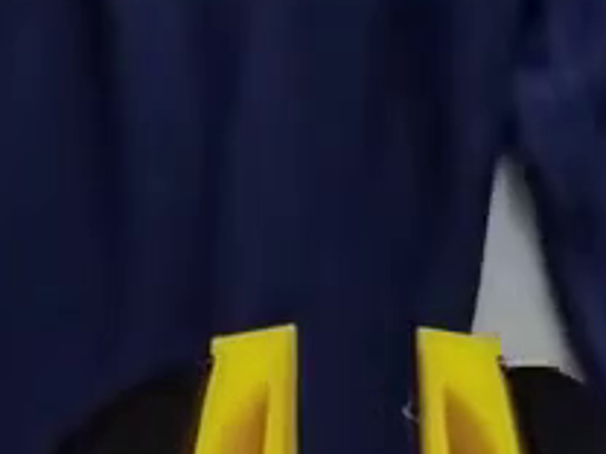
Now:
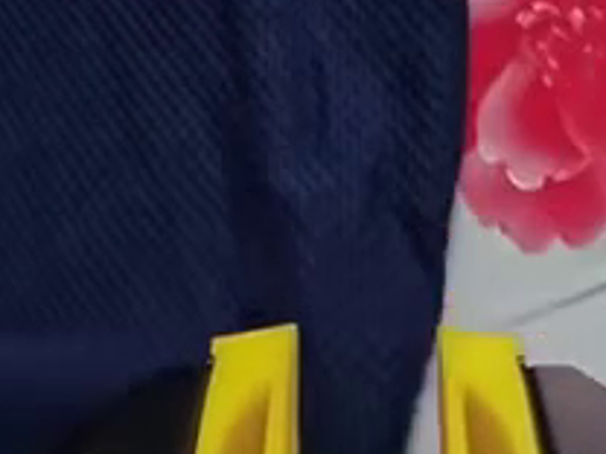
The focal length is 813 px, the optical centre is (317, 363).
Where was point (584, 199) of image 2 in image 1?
out of view
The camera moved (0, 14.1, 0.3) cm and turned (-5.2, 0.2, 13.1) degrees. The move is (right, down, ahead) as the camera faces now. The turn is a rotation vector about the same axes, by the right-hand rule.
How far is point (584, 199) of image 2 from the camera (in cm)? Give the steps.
Same point in image 1: out of view, so can't triangulate
Estimated depth ~ 20.1 cm
